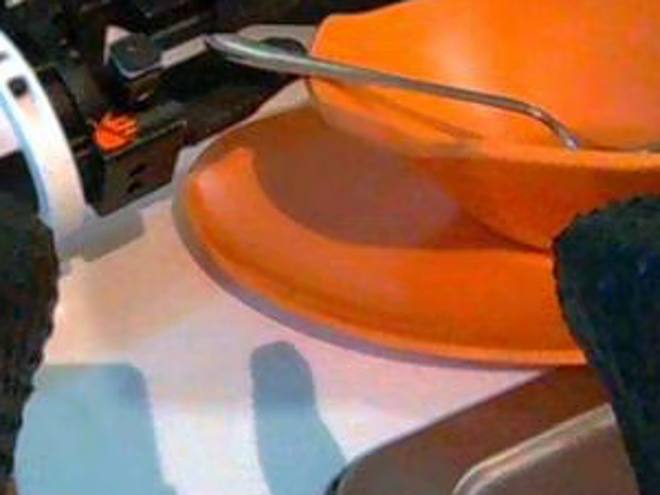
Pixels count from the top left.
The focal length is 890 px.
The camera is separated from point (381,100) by 28.6 centimeters.
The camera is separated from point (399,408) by 24.9 centimeters.
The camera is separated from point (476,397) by 24.6 centimeters.
